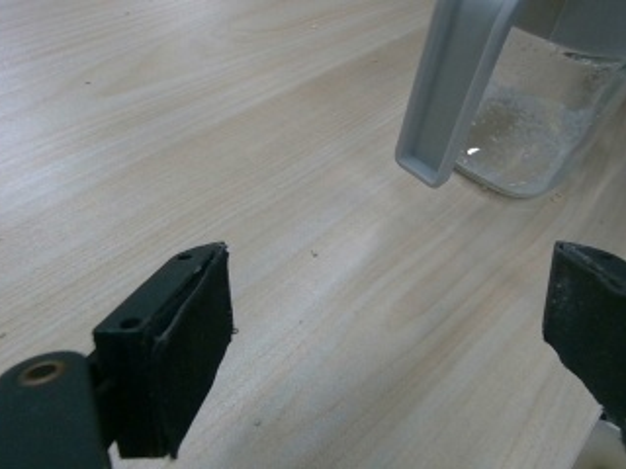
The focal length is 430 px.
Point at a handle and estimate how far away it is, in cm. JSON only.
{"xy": [470, 22], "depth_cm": 11.8}
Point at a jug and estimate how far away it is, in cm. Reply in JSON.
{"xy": [535, 63], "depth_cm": 14.2}
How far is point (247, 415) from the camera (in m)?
0.123
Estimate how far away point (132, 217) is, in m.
0.161
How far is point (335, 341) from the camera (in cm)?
13.9
